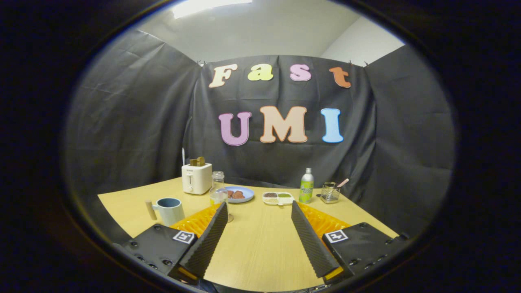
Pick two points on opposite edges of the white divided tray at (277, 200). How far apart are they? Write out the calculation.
Physical span ≈ 15.5 cm
Edge pixels: (262, 198), (294, 198)
Span in the image = 294 - 262 = 32 px
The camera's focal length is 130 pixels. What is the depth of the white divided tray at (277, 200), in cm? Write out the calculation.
Depth = focal length · physical span / span in the image = 130 · 15.5 / 32 = 63.0 cm
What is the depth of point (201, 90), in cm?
116.7
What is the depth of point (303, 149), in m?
0.94
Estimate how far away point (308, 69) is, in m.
0.96
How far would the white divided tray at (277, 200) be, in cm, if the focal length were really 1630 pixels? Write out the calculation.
Depth = focal length · physical span / span in the image = 1630 · 15.5 / 32 = 789.5 cm
